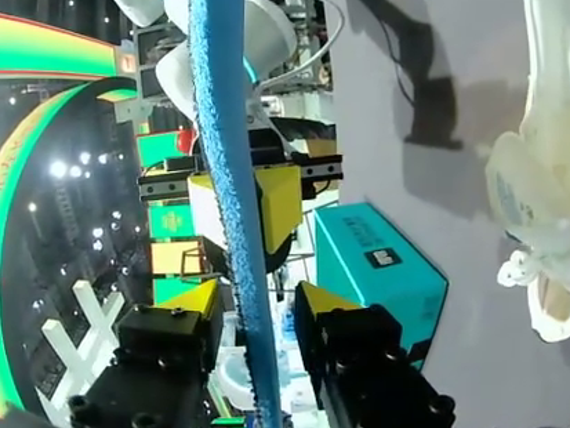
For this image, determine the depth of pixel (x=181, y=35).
The depth is 1.797 m.
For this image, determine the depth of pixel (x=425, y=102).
The depth is 0.386 m.
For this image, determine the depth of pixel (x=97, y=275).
The depth is 5.293 m.
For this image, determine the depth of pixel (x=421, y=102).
The depth is 0.398 m.
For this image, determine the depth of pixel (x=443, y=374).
The depth is 0.393 m.
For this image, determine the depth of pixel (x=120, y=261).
The depth is 6.107 m.
